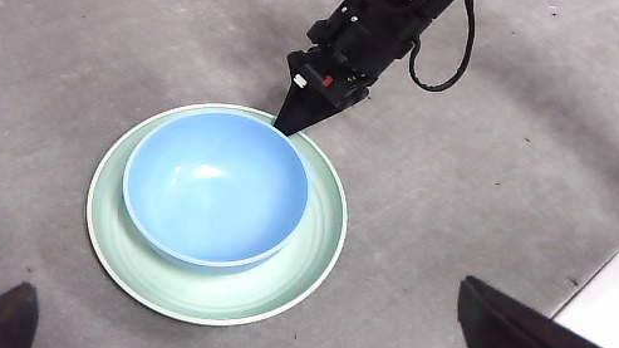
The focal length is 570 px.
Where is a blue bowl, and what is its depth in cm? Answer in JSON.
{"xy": [214, 182], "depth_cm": 47.8}
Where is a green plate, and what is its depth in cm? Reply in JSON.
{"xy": [197, 297], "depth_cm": 41.0}
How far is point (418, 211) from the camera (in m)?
0.50
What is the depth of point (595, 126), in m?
0.62
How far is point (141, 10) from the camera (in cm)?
62.1
